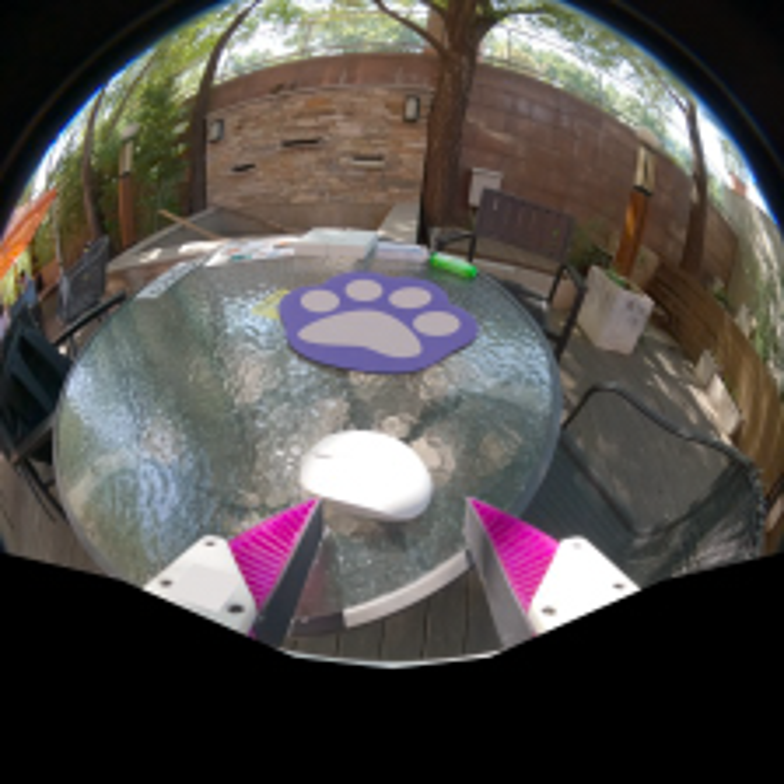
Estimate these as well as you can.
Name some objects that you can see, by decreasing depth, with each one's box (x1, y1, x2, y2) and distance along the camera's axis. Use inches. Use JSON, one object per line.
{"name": "white planter", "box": [578, 266, 654, 354], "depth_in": 66.3}
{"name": "black mesh patio chair", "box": [438, 189, 584, 360], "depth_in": 47.0}
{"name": "green marker", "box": [430, 252, 476, 280], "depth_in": 21.5}
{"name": "purple paw placemat", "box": [280, 273, 476, 374], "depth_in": 15.2}
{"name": "white computer mouse", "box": [301, 430, 434, 522], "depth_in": 7.9}

